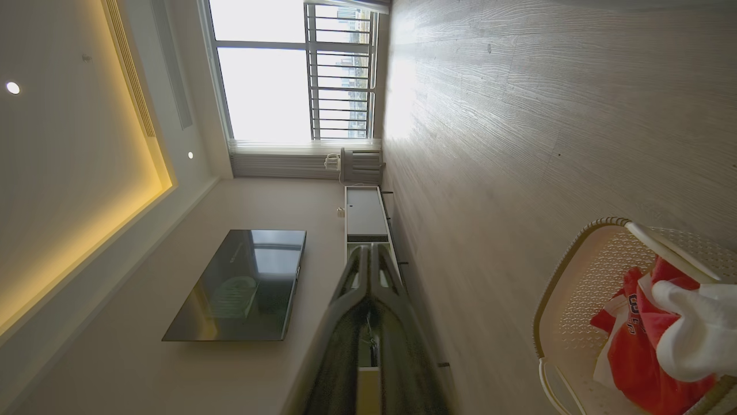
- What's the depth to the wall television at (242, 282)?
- 7.1 ft
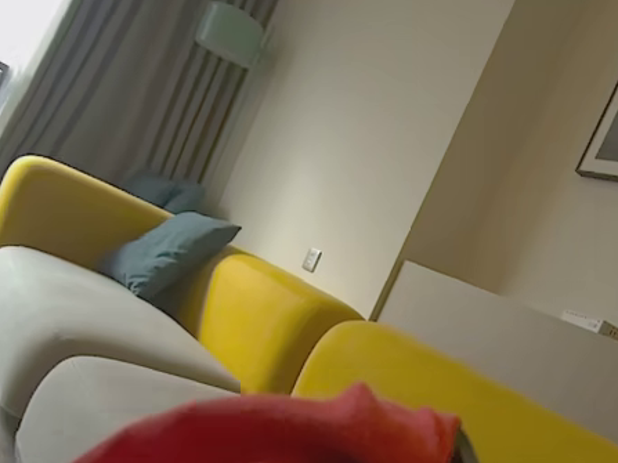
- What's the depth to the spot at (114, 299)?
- 7.3 ft
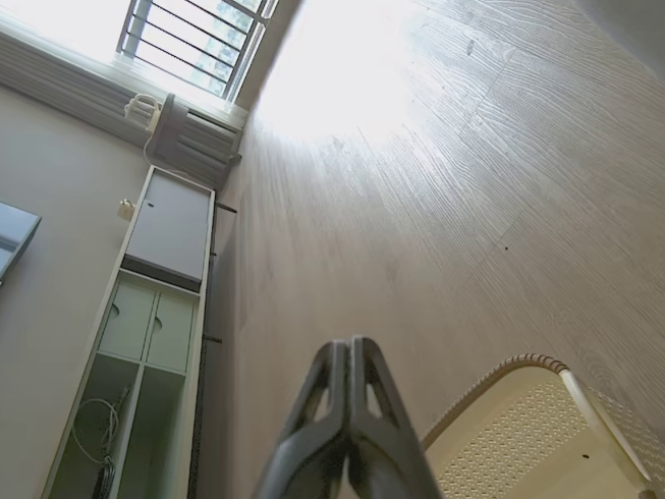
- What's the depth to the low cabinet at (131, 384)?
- 5.4 ft
